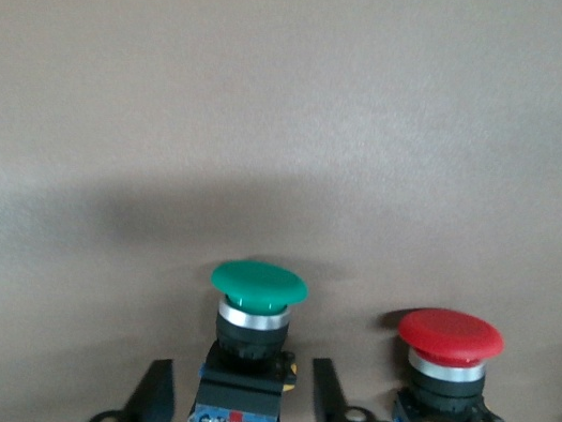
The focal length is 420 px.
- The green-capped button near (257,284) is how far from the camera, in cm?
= 15.3
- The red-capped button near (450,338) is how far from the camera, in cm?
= 15.4
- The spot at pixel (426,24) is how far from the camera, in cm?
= 17.1
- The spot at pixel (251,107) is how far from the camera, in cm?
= 17.3
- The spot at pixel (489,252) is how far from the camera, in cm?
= 17.8
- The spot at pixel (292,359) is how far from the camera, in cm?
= 17.5
